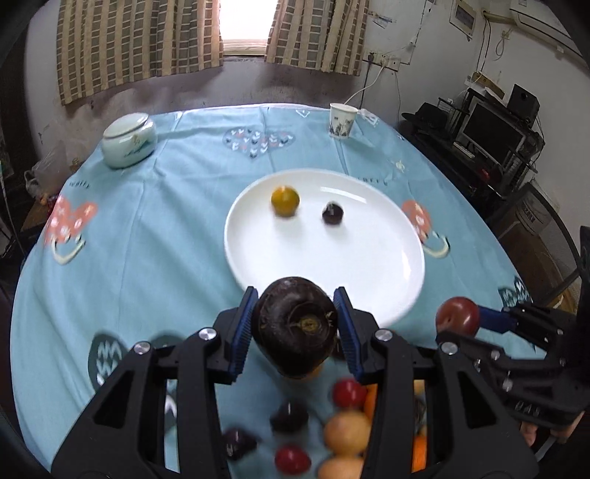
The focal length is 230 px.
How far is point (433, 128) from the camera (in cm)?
101.4
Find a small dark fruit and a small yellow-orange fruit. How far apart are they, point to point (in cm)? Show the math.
Small dark fruit: at (333, 213), depth ≈ 30.6 cm
Small yellow-orange fruit: at (285, 201), depth ≈ 29.4 cm
Difference in the image plane ≈ 6.6 cm
Depth difference = 30.6 - 29.4 = 1.2 cm
Straight-line distance = sqrt(difference in the image plane^2 + depth difference^2) = sqrt(6.6^2 + 1.2^2) = 6.7 cm
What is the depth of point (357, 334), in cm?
8.0
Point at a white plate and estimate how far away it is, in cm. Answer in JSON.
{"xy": [332, 265], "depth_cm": 27.4}
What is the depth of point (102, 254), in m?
0.231
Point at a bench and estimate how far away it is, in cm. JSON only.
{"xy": [166, 228], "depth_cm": 27.8}
